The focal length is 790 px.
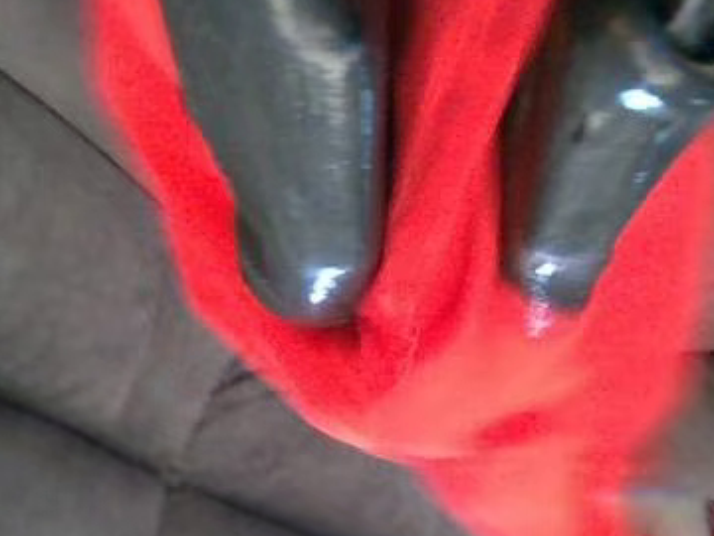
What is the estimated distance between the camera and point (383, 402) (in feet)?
0.278

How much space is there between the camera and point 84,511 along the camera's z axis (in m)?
0.647

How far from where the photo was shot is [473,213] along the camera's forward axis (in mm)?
71

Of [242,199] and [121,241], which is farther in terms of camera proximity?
[121,241]

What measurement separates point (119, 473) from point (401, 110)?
692mm

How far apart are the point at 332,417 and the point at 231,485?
2.470 feet

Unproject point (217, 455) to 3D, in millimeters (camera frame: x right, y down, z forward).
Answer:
(-144, 195, 805)

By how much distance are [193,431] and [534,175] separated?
763 millimetres

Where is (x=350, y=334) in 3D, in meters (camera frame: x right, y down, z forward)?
(-0.001, 0.008, 0.087)

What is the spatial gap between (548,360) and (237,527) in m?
0.769

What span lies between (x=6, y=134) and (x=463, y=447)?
53.7 cm

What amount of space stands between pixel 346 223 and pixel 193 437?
2.490 ft

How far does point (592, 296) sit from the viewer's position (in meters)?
0.086

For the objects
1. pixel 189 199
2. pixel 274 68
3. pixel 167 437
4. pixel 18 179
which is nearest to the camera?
pixel 274 68

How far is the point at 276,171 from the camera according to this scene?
0.205 feet

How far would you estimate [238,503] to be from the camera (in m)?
0.819

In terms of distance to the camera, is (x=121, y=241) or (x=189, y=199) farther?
(x=121, y=241)

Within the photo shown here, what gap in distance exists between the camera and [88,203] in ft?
2.013

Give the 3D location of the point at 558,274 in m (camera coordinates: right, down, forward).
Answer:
(0.019, 0.001, 0.073)

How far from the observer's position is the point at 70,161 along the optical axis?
0.596 meters

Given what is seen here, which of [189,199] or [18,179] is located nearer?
[189,199]

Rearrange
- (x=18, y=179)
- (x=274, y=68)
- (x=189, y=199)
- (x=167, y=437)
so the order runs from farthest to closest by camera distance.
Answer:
(x=167, y=437), (x=18, y=179), (x=189, y=199), (x=274, y=68)

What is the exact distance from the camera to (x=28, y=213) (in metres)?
0.579
